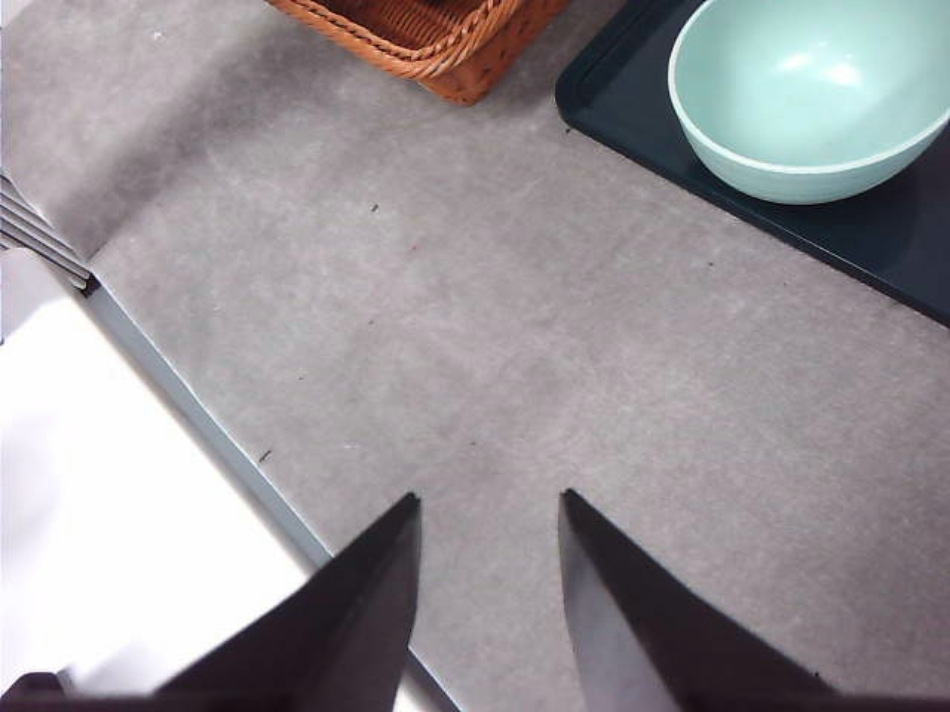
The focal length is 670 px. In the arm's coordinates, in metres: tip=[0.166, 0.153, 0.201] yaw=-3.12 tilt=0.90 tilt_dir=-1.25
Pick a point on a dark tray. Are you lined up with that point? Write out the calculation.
Dark tray: pixel (885, 236)
Where the gripper would land, going straight down: (632, 617)
Gap right in the image: about 0.126 m
Gap up in the image: about 0.157 m
Image right, in the arm's axes = (cos(yaw), sin(yaw)) = (cos(-3.12), sin(-3.12)) = (-1.000, -0.022)
Image up, in the arm's axes = (-sin(yaw), cos(yaw)) = (0.022, -1.000)
Move = gap right * image right + gap up * image up = 0.126 * (-1.000, -0.022) + 0.157 * (0.022, -1.000) = (-0.123, -0.160) m
Goal = tip + move = (0.166, 0.153) + (-0.123, -0.160) = (0.043, -0.007) m
Length of the move = sqrt((-0.123)^2 + (-0.160)^2) = 0.202 m
Lined up (within 0.02 m)? 0.202 >= 0.02, so no
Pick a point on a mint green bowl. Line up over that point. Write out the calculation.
Mint green bowl: pixel (809, 100)
Where the gripper would land, going straight down: (632, 617)
Gap right in the image: about 0.111 m
Gap up in the image: about 0.241 m
Image right, in the arm's axes = (cos(yaw), sin(yaw)) = (cos(-3.12), sin(-3.12)) = (-1.000, -0.022)
Image up, in the arm's axes = (-sin(yaw), cos(yaw)) = (0.022, -1.000)
Move = gap right * image right + gap up * image up = 0.111 * (-1.000, -0.022) + 0.241 * (0.022, -1.000) = (-0.106, -0.243) m
Goal = tip + move = (0.166, 0.153) + (-0.106, -0.243) = (0.060, -0.090) m
Length of the move = sqrt((-0.106)^2 + (-0.243)^2) = 0.265 m
Lined up already (within 0.02 m)? 0.265 >= 0.02, so no
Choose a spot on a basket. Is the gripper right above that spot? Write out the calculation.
Basket: pixel (450, 45)
Where the gripper would land, going straight down: (632, 617)
Gap right in the image: about -0.057 m
Gap up in the image: about 0.267 m
Image right, in the arm's axes = (cos(yaw), sin(yaw)) = (cos(-3.12), sin(-3.12)) = (-1.000, -0.022)
Image up, in the arm's axes = (-sin(yaw), cos(yaw)) = (0.022, -1.000)
Move = gap right * image right + gap up * image up = -0.057 * (-1.000, -0.022) + 0.267 * (0.022, -1.000) = (0.063, -0.266) m
Goal = tip + move = (0.166, 0.153) + (0.063, -0.266) = (0.229, -0.113) m
Length of the move = sqrt(0.063^2 + (-0.266)^2) = 0.273 m
Lined up (within 0.02 m)? 0.273 >= 0.02, so no
